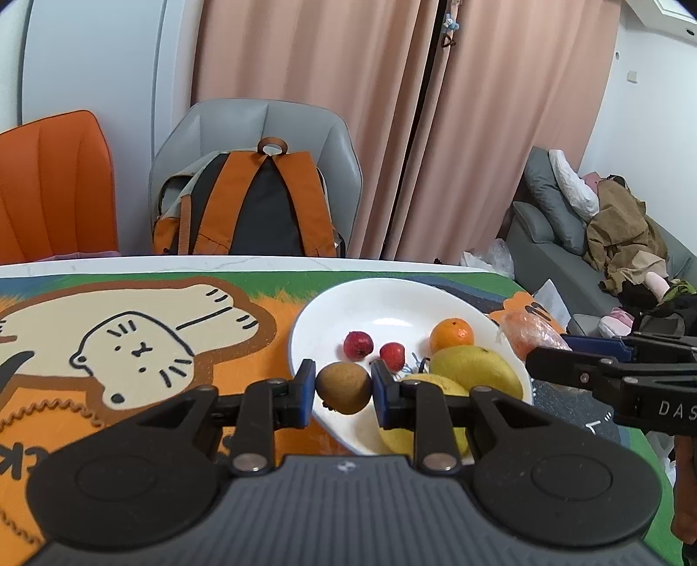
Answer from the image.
Work out how far the point at column 186, row 261 is from the camera's viewpoint.
14.3 inches.
So how far away from us is the point at column 140, row 406 in this picture?
7.9 inches.
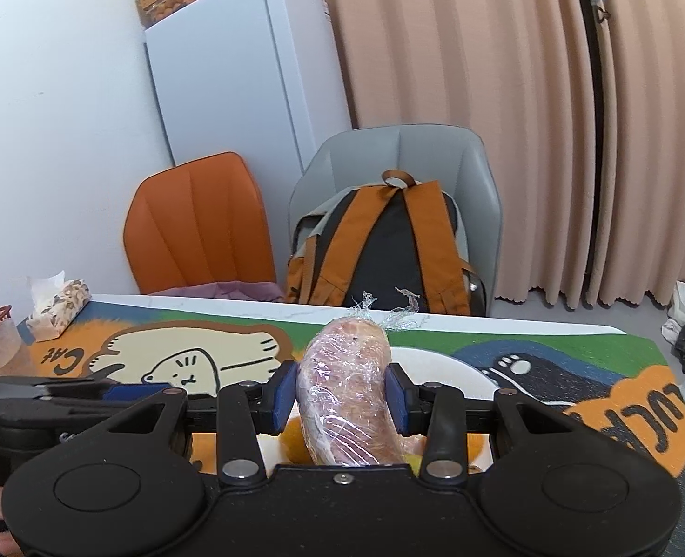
Work out how far the point at column 149, row 202 is from the camera's viewpoint.
38.5 inches.
So how far away from us is the point at column 248, row 373 in this picture?
13.9 inches.
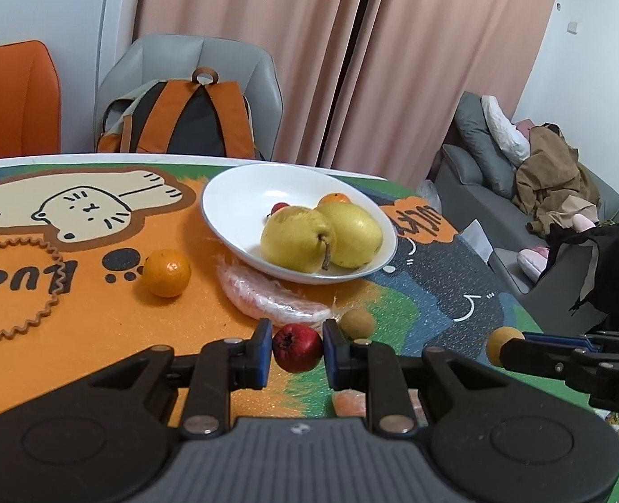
Work out how far the point at column 415, row 288 is from the camera's viewpoint.
14.1 inches.
So how far away from us is the point at column 580, row 193 in this picture?
61.9 inches.
